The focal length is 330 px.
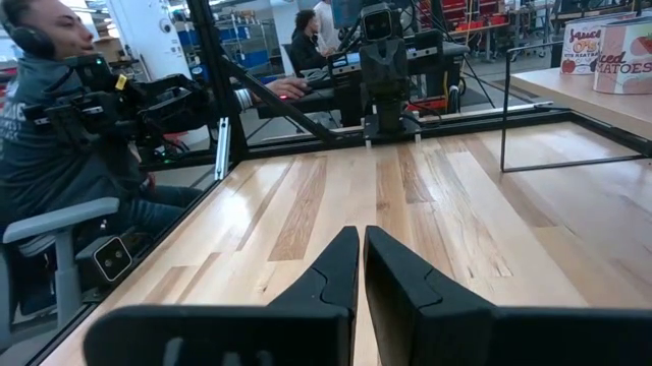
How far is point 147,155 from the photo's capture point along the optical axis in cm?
87.0

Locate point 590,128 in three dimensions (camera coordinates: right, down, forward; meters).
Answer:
(0.495, -0.111, 0.633)

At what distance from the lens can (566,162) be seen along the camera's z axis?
1.702ft

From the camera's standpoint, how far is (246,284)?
1.210 ft

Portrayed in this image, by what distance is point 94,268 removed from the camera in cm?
39.7

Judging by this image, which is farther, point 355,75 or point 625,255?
point 355,75

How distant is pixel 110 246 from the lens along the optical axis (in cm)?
41.3

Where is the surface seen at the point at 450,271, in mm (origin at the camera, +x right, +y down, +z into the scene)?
(119, 87, 336)

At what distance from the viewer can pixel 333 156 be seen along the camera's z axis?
71.7cm

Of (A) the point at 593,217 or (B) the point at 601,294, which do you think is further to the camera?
(A) the point at 593,217

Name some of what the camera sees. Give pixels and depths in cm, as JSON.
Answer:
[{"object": "shelf", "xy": [601, 105], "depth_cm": 27.4}]

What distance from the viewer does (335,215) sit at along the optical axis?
1.579 feet

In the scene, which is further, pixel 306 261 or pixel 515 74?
pixel 515 74

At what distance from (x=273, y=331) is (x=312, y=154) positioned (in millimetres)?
728

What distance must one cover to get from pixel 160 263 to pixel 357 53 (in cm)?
44.7

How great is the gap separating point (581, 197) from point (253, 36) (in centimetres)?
387.1

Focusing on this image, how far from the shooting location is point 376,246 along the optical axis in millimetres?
87
